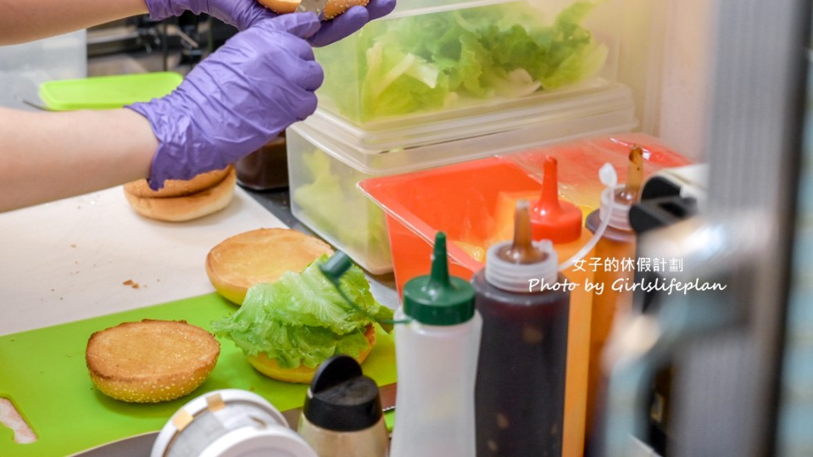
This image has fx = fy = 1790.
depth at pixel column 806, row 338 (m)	0.86
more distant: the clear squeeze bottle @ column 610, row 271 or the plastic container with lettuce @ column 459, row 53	plastic container with lettuce
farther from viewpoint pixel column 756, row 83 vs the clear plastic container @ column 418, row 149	clear plastic container @ column 418, row 149
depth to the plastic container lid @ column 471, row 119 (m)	1.43
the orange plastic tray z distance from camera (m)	1.36
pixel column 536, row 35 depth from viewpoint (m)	1.43
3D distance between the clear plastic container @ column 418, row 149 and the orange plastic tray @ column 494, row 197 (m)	0.08
